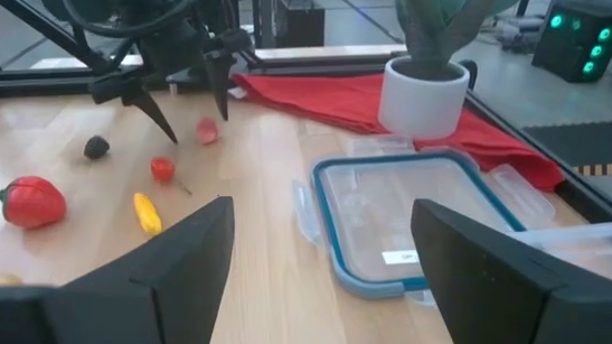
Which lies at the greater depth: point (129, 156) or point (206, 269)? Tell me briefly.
point (129, 156)
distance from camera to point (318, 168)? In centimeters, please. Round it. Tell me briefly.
39 centimeters.
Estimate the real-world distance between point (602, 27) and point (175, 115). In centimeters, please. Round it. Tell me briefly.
About 327 centimeters.
